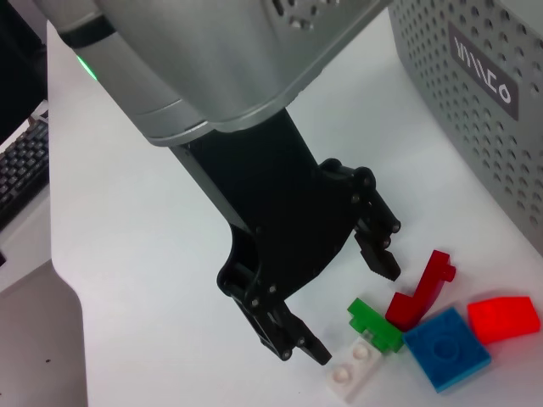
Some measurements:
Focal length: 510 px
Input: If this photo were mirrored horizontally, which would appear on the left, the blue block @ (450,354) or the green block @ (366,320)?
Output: the blue block
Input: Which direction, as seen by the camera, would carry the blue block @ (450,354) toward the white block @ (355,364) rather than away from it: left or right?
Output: left
